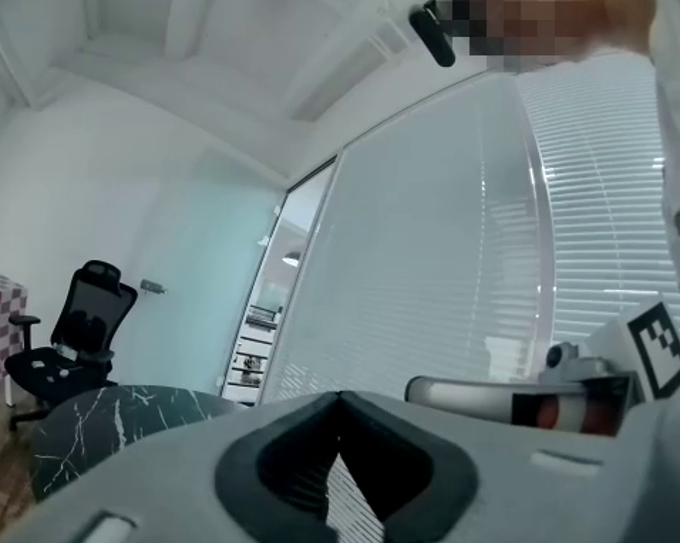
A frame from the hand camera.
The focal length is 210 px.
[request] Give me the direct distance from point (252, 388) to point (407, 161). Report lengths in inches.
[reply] 98.0
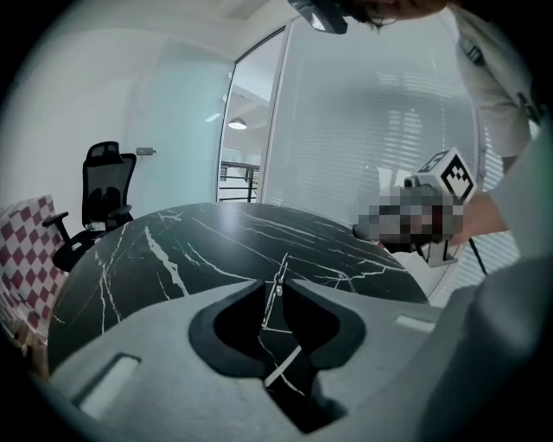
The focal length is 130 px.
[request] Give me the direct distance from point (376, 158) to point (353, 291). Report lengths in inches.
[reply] 21.2
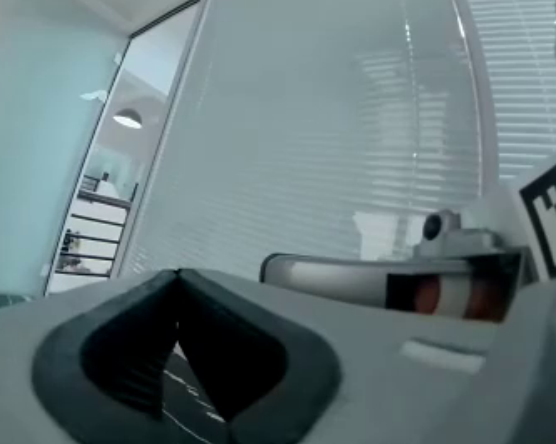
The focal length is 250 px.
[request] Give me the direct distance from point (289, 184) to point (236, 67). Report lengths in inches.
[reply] 20.8
